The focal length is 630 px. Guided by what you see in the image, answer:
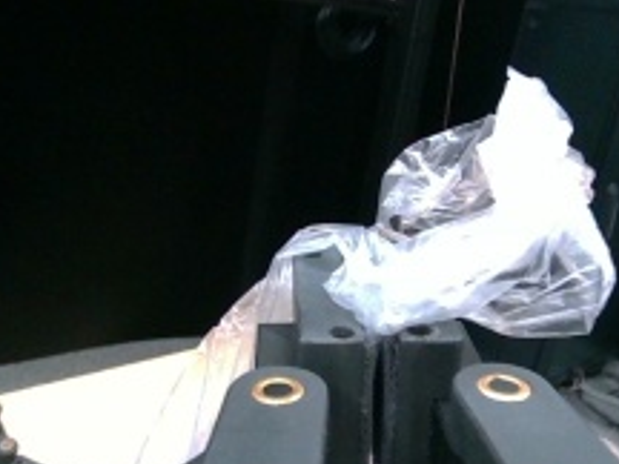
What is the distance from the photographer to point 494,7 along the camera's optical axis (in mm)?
1456

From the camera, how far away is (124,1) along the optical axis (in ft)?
3.82

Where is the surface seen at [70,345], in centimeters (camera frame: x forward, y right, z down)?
(136.0, -52.9, 25.1)

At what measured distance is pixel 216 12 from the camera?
4.229 feet

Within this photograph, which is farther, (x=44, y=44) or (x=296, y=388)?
(x=44, y=44)

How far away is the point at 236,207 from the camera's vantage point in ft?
4.96

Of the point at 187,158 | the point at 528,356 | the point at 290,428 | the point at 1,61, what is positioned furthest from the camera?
the point at 528,356

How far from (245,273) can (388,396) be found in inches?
60.33

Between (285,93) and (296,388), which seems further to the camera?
(285,93)

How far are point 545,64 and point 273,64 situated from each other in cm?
69.0

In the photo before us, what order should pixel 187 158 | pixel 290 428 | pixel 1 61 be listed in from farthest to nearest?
pixel 187 158 → pixel 1 61 → pixel 290 428

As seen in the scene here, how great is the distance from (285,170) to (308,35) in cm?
32.5

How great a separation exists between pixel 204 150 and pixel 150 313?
408 mm

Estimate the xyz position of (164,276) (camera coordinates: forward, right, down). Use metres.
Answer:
(1.453, -0.339, 0.105)

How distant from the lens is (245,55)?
4.490 feet

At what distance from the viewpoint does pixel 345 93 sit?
158.8 cm

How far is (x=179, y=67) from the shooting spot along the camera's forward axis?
128.2 centimetres

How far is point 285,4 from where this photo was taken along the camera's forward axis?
1.39m

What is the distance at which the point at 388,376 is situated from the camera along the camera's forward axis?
0.08m

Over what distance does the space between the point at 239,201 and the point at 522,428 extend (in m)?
1.46

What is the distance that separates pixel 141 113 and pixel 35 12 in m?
0.27

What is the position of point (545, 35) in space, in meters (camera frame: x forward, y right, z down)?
(1.565, 0.586, -0.487)

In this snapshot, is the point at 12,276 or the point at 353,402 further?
the point at 12,276
